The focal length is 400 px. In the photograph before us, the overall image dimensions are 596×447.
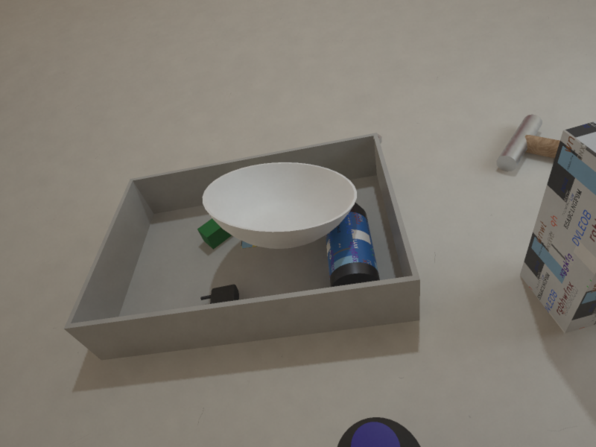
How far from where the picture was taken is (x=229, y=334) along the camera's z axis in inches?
17.73

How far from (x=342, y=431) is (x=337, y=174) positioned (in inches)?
11.58

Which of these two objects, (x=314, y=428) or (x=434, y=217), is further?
(x=434, y=217)

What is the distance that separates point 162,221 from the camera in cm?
64.5

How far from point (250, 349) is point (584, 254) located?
338 mm

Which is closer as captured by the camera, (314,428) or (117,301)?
(314,428)

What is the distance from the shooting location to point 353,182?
61.5cm

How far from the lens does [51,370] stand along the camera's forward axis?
1.610 feet

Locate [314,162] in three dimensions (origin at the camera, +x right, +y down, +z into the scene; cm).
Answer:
(2.4, -9.1, 59.7)

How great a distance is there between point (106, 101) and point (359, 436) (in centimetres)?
106.2

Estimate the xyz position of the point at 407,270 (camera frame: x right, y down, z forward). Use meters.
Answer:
(0.117, 0.051, 0.429)

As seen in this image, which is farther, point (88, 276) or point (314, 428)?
point (88, 276)

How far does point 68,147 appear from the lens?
0.91 m

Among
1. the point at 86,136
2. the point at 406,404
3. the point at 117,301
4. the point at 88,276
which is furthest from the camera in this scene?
the point at 86,136

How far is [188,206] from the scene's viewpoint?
65.4 centimetres

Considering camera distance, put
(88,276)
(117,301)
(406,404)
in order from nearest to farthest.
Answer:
(406,404)
(88,276)
(117,301)

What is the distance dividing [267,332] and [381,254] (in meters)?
0.17

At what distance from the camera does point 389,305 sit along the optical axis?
0.41 m

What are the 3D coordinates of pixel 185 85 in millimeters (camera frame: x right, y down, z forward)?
(-284, -351, 1015)

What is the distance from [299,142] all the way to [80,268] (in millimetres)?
414

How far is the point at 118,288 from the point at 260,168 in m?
0.25

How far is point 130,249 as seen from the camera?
1.891ft

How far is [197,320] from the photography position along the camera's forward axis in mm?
428
